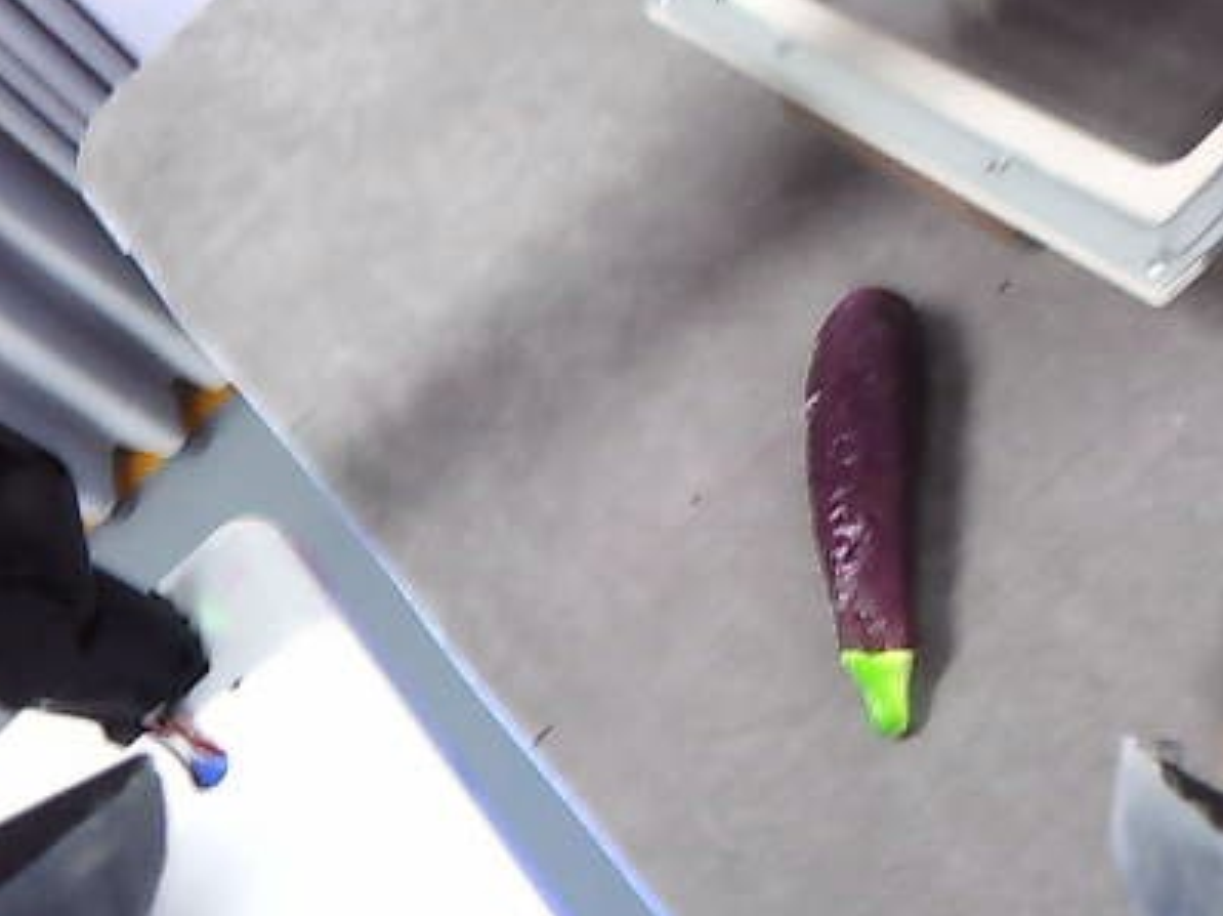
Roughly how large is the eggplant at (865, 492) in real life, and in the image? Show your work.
Physical size ≈ 15.4 cm
Edge pixels: (865, 290), (865, 705)
Apparent size = 705 - 290 = 415 px
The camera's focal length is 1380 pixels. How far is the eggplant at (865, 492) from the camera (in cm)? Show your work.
Distance = focal length * physical size / apparent size = 1380 * 15.4 / 415 = 51.2 cm
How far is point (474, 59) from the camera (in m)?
0.717
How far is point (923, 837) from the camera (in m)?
0.450
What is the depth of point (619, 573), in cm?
54.4
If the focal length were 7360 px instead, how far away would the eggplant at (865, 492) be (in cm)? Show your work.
Distance = focal length * physical size / apparent size = 7360 * 15.4 / 415 = 273.1 cm
